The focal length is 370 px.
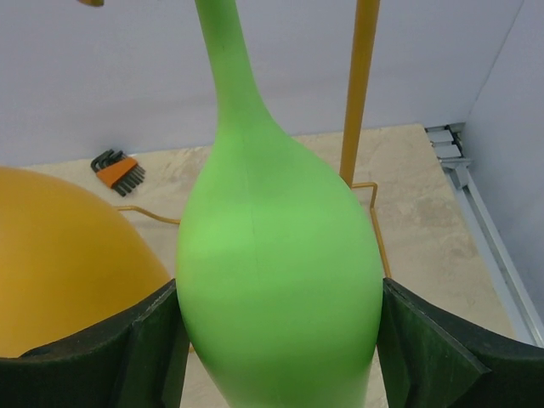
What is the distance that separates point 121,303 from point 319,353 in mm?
98

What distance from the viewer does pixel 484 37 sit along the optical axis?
1.354 ft

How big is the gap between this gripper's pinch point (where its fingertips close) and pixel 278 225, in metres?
0.059

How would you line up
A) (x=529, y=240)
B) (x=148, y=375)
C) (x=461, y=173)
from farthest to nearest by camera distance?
(x=461, y=173) → (x=529, y=240) → (x=148, y=375)

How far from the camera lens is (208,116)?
48.3cm

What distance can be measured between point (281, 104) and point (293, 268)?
1.334 feet

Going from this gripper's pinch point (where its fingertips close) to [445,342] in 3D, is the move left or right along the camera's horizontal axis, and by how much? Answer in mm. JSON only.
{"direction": "right", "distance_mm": 32}

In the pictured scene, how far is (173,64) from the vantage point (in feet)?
1.382

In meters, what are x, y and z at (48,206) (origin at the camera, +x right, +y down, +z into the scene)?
(-0.081, 0.001, 0.137)

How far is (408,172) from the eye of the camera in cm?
46.3

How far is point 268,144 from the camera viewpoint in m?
0.093

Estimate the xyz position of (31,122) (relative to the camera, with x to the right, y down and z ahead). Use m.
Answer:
(-0.300, -0.101, 0.472)

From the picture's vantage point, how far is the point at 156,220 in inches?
17.81

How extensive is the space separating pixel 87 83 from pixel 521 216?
0.523 metres

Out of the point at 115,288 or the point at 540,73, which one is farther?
the point at 540,73

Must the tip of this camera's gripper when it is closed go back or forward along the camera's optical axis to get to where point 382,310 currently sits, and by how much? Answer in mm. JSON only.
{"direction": "back", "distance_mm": 24}

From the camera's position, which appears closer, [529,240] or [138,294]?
[138,294]

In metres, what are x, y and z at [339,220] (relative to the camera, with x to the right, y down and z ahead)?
(0.019, 0.005, 0.100)

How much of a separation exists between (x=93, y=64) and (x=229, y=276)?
1.335ft

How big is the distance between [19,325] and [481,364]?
0.149 m

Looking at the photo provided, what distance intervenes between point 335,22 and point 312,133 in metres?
0.157

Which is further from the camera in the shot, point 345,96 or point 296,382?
point 345,96

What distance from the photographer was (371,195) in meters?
0.445

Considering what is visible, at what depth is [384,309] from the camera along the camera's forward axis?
12.3 cm

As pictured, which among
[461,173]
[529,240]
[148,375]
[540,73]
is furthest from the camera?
[461,173]

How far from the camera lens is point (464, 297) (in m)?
0.366

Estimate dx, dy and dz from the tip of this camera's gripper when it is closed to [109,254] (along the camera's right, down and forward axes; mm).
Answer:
(-71, -8, 5)
